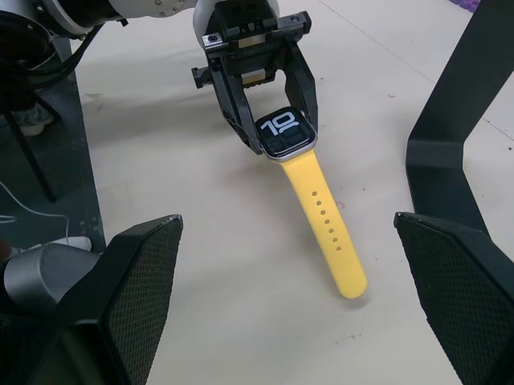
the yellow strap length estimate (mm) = 100
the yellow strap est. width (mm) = 20
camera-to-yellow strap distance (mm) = 197
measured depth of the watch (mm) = 199
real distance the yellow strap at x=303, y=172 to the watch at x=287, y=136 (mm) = 25
